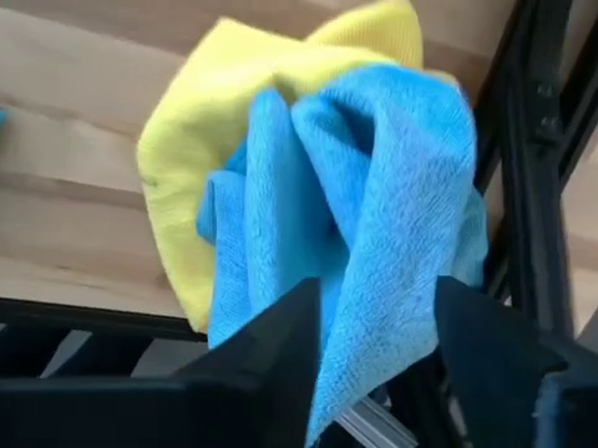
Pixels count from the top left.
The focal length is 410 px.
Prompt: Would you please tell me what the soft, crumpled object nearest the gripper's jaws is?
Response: It is a cloth that looks like a small towel.

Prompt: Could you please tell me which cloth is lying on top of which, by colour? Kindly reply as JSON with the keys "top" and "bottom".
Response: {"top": "blue cloth", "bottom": "yellow cloth"}

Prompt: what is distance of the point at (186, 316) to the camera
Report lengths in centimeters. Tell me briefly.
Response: Somewhere near 31.5 cm.

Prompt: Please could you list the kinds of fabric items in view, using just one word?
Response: Towels

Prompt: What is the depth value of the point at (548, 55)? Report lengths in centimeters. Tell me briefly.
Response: Close to 20.6 cm.

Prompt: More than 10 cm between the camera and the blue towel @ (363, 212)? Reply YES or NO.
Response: YES

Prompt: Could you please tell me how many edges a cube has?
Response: A cube has twelve edges.

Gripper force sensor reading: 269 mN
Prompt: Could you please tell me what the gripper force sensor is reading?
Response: It reads 269 mN.

